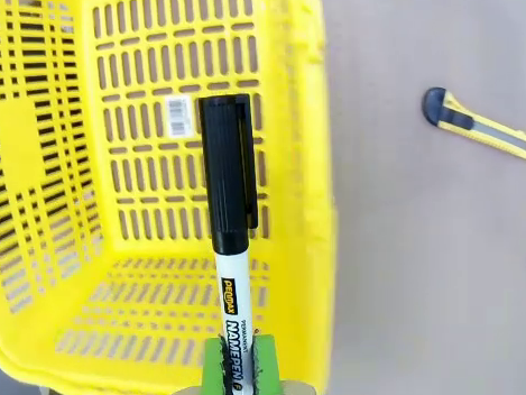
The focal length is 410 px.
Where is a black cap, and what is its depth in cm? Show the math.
Pixel: (224, 116)
Opposite edges: (223, 95), (237, 253)
Span in pixels = sqrt((237 - 223)^2 + (253 - 95)^2) = 159 px
Real span ≈ 4.6 cm
Depth = focal length * real span / span in pixels = 410 * 4.6 / 159 = 11.9 cm
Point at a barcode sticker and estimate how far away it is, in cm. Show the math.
Pixel: (180, 108)
Opposite edges: (179, 95), (179, 137)
Span in pixels = 137 - 95 = 42 px
Real span ≈ 4.0 cm
Depth = focal length * real span / span in pixels = 410 * 4.0 / 42 = 39.0 cm
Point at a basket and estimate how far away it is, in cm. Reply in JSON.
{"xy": [65, 74], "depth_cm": 35.3}
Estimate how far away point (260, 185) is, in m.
0.39
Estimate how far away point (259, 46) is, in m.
0.34
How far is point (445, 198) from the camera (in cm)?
35.6
